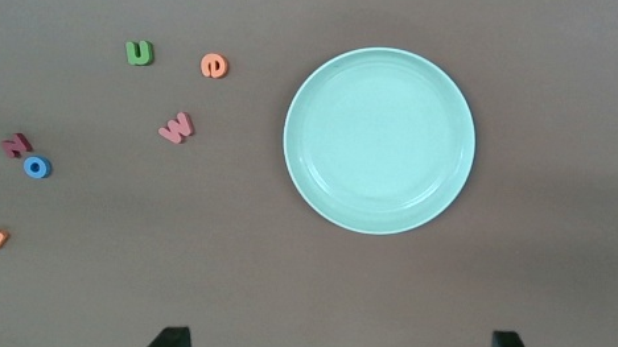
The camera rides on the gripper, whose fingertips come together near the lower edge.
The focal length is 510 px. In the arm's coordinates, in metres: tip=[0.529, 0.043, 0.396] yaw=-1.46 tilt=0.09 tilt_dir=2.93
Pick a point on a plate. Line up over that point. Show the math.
Plate: pixel (378, 135)
Where the gripper would land: (376, 137)
Gap right in the image ≈ 0.002 m
Gap up in the image ≈ 0.003 m
Image right, in the arm's axes = (cos(yaw), sin(yaw)) = (cos(-1.46), sin(-1.46)) = (0.111, -0.994)
Image up, in the arm's axes = (-sin(yaw), cos(yaw)) = (0.994, 0.111)
Move = gap right × image right + gap up × image up = 0.002 × (0.111, -0.994) + 0.003 × (0.994, 0.111) = (0.003, -0.002) m
Goal = tip + move = (0.529, 0.043) + (0.003, -0.002) = (0.532, 0.041) m
Length of the move = √(0.003² + (-0.002)²) = 0.004 m
Lined up before moving (within 0.02 m)? 0.004 < 0.02, so yes
